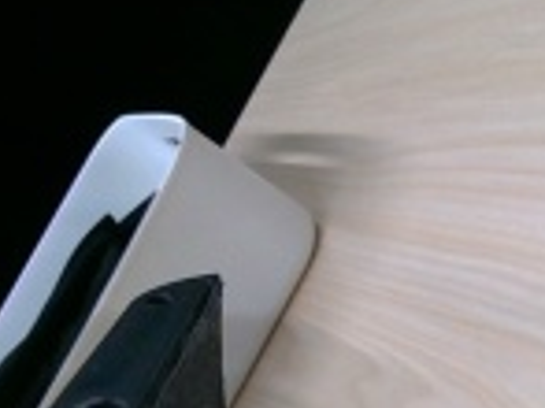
[request] Depth of the spot at pixel (x=87, y=209) from the viewer?
[reply] 57.0 centimetres, roughly.
[request] between the spot at pixel (x=272, y=150) and the spot at pixel (x=176, y=231) which is further from camera
[reply] It's the spot at pixel (x=272, y=150).
[request] Answer this for the image: the spot at pixel (x=502, y=346) closer to the camera than the spot at pixel (x=76, y=306)? Reply YES or NO.
[reply] YES.
